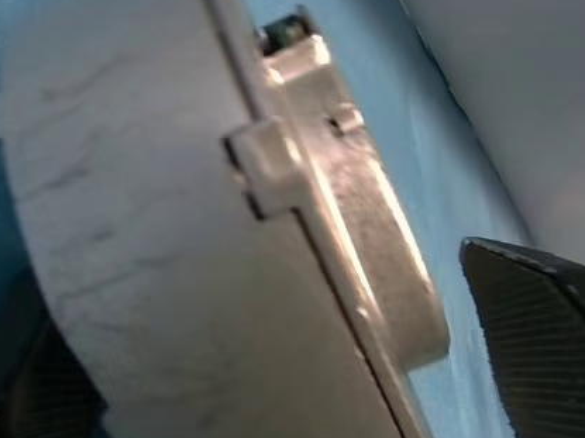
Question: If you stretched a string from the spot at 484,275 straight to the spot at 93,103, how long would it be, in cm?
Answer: 7.2 cm

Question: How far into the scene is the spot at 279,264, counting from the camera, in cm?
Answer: 6.2 cm

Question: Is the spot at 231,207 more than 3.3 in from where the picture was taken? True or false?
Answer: false

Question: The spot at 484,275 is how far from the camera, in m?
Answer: 0.101 m

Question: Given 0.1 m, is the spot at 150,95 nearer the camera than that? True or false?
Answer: true

